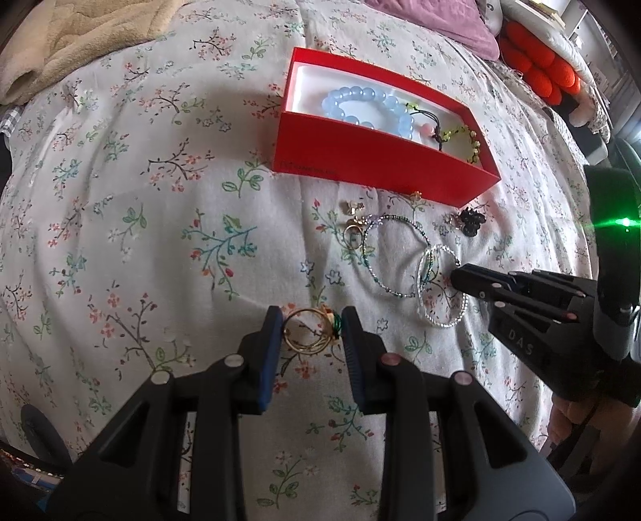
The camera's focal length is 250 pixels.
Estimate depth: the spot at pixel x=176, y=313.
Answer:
Approximately 127 millimetres
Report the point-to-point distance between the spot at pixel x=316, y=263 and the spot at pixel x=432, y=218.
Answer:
Approximately 108 millimetres
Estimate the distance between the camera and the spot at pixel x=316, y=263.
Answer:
Approximately 155 millimetres
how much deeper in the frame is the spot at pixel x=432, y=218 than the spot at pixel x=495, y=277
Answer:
Approximately 41 millimetres
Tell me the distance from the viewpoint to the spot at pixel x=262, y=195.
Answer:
Approximately 159 millimetres
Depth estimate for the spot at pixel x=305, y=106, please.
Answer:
Approximately 152 millimetres
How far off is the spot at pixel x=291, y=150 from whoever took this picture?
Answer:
Approximately 151 millimetres
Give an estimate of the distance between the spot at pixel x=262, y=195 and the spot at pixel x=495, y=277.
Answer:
Approximately 179 millimetres
